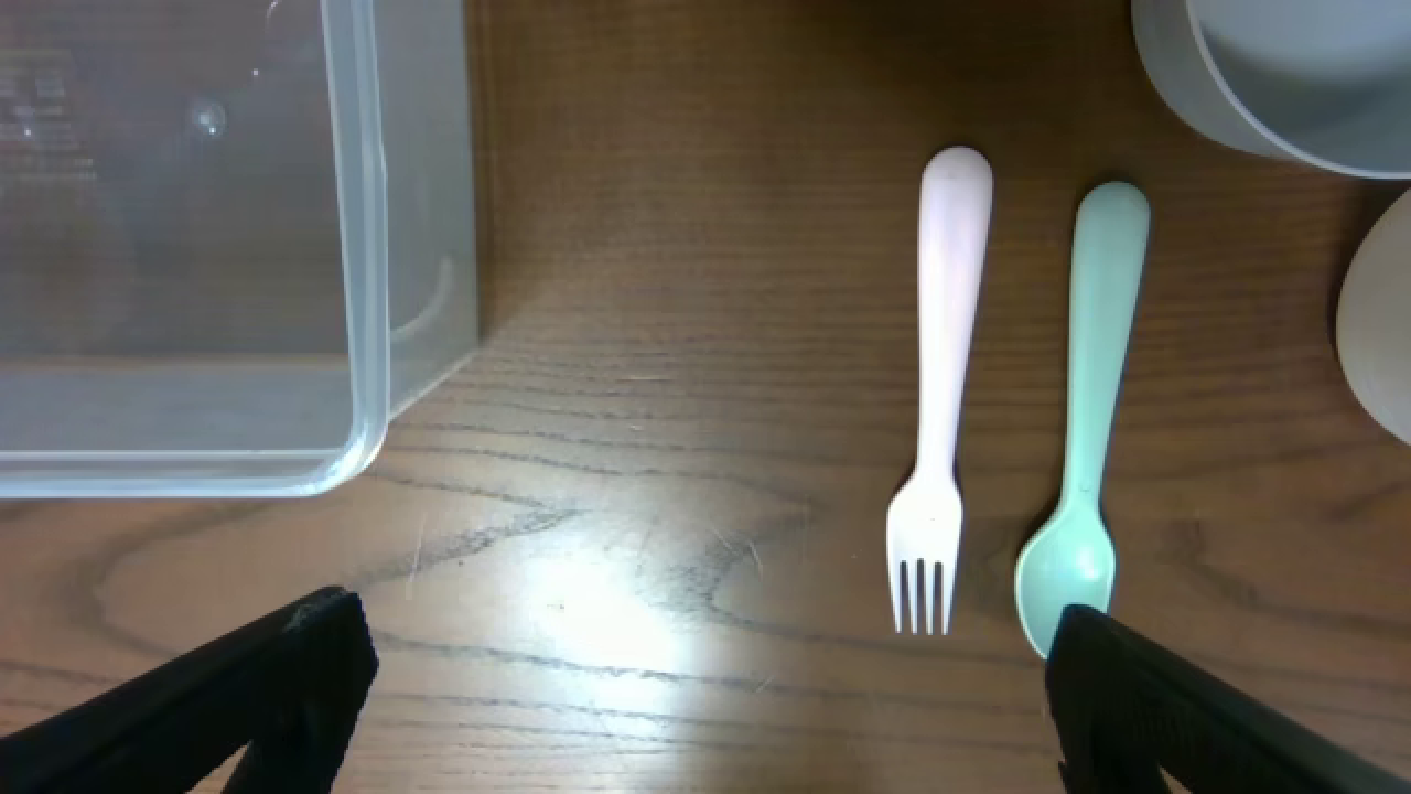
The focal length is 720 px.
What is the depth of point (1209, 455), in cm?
24.1
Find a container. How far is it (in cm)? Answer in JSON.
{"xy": [237, 186], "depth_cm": 23.4}
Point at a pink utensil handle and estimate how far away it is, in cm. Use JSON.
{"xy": [957, 179], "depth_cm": 22.0}
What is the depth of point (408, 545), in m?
0.261
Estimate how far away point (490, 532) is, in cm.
25.8
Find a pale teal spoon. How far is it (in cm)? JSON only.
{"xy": [1065, 572], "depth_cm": 24.5}
